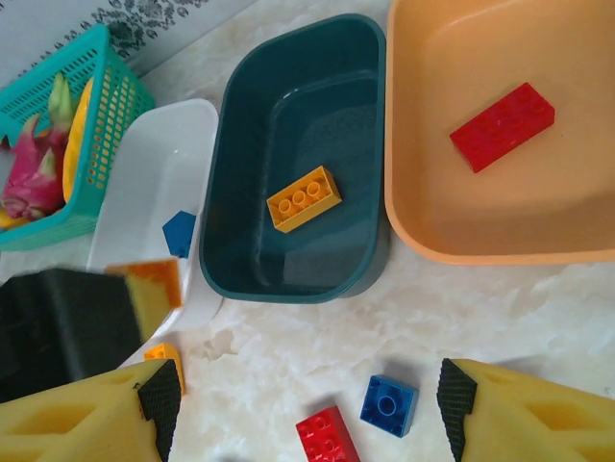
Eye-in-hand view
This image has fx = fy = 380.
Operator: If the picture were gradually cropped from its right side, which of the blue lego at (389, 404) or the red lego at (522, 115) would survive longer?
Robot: the blue lego
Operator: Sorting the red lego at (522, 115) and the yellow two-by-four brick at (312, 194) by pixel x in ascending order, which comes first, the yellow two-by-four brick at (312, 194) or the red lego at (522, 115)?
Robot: the yellow two-by-four brick
